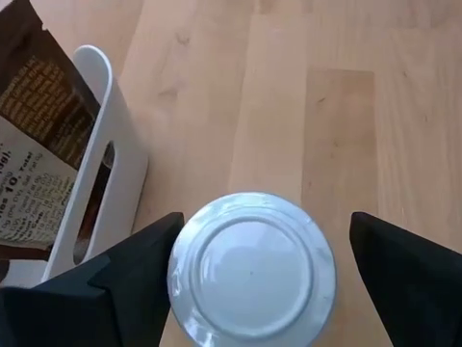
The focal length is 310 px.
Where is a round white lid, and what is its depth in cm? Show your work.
Location: (250, 278)
Edge pixels: (168, 269), (335, 269)
Span in the image = 335 - 168 = 167 px
Actual span ≈ 4.4 cm
Distance from the camera = focal length * actual span / span in the image = 310 * 4.4 / 167 = 8.2 cm
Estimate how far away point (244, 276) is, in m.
0.080
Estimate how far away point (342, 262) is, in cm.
18.1
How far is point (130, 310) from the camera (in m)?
0.068
